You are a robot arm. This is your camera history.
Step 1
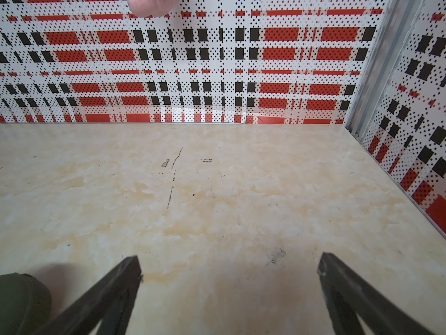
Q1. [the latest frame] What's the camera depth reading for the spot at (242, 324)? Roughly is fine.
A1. approximately 17 cm

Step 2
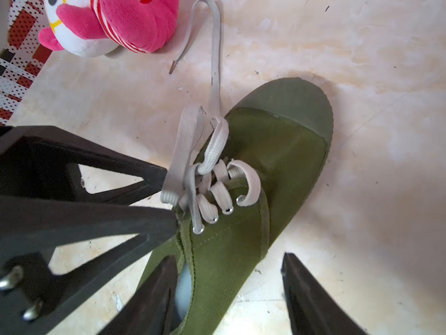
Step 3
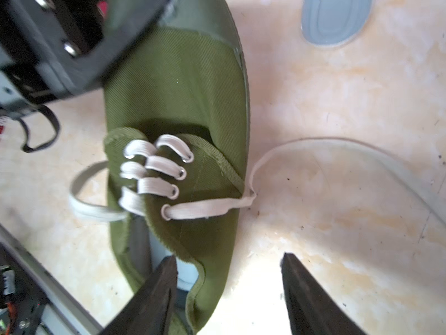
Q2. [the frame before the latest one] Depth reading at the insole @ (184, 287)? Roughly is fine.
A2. approximately 14 cm

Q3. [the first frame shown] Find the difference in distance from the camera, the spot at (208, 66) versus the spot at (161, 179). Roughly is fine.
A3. approximately 11 cm

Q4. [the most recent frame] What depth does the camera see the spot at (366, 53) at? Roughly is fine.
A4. approximately 19 cm

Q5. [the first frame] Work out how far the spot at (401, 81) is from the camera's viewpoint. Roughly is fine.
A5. approximately 34 cm

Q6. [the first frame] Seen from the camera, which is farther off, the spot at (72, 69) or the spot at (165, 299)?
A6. the spot at (72, 69)

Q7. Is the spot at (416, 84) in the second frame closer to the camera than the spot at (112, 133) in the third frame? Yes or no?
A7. no

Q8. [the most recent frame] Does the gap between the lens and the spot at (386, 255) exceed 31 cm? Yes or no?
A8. no

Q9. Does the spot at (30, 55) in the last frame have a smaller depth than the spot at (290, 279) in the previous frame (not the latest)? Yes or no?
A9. no

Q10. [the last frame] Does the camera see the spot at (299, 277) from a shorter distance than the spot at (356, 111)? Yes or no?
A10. yes

